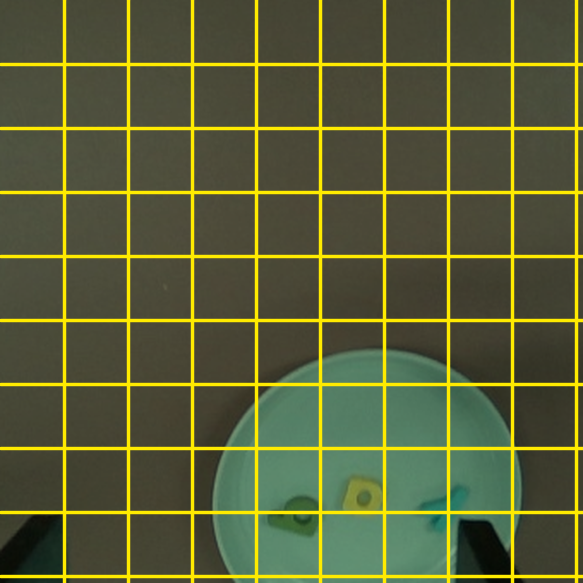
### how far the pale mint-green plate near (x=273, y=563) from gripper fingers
12 inches away.

